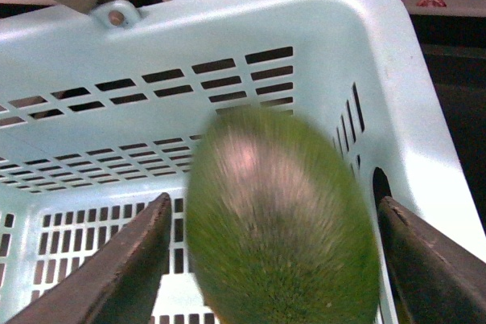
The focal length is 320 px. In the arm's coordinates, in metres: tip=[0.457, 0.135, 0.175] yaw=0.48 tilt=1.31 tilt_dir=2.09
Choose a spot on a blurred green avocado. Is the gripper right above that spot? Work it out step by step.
Blurred green avocado: pixel (278, 220)
Where the gripper would land: (271, 206)
Offset right in the image ~ 0.002 m
Offset up in the image ~ -0.008 m
Image right, in the arm's axes = (cos(yaw), sin(yaw)) = (cos(0.48), sin(0.48)) = (0.887, 0.462)
Image up, in the arm's axes = (-sin(yaw), cos(yaw)) = (-0.462, 0.887)
Move = offset right * image right + offset up * image up = 0.002 * (0.887, 0.462) + (-0.008) * (-0.462, 0.887) = (0.005, -0.006) m
Goal = tip + move = (0.457, 0.135) + (0.005, -0.006) = (0.462, 0.129) m
Length of the move = sqrt(0.005**2 + (-0.006)**2) = 0.008 m
Lined up (within 0.02 m)? 0.008 < 0.02, so yes
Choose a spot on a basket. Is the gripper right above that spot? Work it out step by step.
Basket: pixel (255, 7)
Where the gripper would land: (271, 206)
Offset right in the image ~ 0.000 m
Offset up in the image ~ 0.088 m
Image right, in the arm's axes = (cos(yaw), sin(yaw)) = (cos(0.48), sin(0.48)) = (0.887, 0.462)
Image up, in the arm's axes = (-sin(yaw), cos(yaw)) = (-0.462, 0.887)
Move = offset right * image right + offset up * image up = 0.000 * (0.887, 0.462) + 0.088 * (-0.462, 0.887) = (-0.041, 0.078) m
Goal = tip + move = (0.457, 0.135) + (-0.041, 0.078) = (0.416, 0.213) m
Length of the move = sqrt((-0.041)**2 + 0.078**2) = 0.088 m
Lined up (within 0.02 m)? 0.088 >= 0.02, so no
